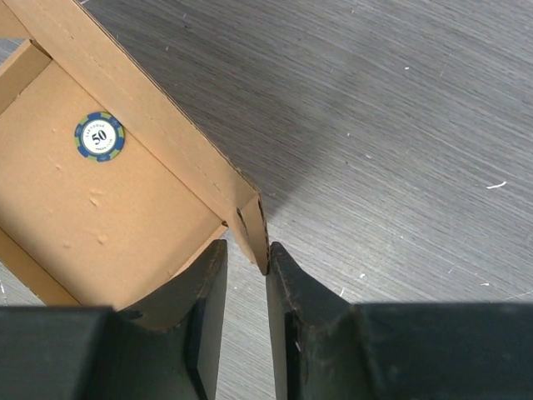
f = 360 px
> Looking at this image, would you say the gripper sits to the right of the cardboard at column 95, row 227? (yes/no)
yes
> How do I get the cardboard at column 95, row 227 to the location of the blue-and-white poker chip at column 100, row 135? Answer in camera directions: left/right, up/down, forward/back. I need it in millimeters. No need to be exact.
right: 7 mm, up: 74 mm and back: 6 mm
